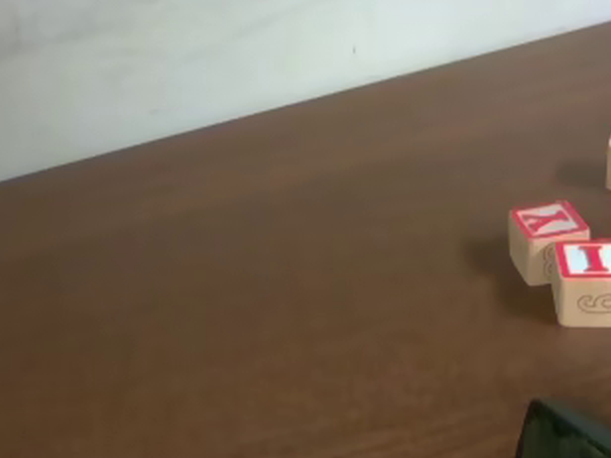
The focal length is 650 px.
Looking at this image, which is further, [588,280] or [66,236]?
[66,236]

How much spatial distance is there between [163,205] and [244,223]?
0.081 metres

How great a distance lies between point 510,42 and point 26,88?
456 millimetres

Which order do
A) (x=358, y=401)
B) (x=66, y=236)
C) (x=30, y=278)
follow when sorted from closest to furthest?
(x=358, y=401) < (x=30, y=278) < (x=66, y=236)

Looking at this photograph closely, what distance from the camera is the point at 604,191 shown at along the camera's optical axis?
41.6cm

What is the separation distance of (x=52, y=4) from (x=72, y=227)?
20.2 cm

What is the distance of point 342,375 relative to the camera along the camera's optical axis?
0.325m

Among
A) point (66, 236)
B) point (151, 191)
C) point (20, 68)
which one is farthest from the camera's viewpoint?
point (20, 68)

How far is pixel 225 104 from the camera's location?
61.2cm

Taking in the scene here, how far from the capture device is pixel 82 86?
1.892 ft

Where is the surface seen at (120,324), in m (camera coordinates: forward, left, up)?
(0.387, 0.115, -0.059)

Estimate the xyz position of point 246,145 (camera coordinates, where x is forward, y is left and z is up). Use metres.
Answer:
(0.562, 0.053, 0.073)

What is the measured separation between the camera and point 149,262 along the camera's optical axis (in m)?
0.436

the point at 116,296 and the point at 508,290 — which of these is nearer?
the point at 508,290

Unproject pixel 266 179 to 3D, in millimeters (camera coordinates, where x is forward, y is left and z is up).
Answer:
(507, 32, 39)

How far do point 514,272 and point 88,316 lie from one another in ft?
0.833

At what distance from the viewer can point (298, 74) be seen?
2.004 feet

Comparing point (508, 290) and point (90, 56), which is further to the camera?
point (90, 56)

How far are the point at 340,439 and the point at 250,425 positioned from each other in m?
0.043

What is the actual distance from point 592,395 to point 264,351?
0.152 m

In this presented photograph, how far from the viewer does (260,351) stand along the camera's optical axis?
1.144 ft

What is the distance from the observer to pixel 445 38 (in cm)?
62.0

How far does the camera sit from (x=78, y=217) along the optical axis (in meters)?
0.510
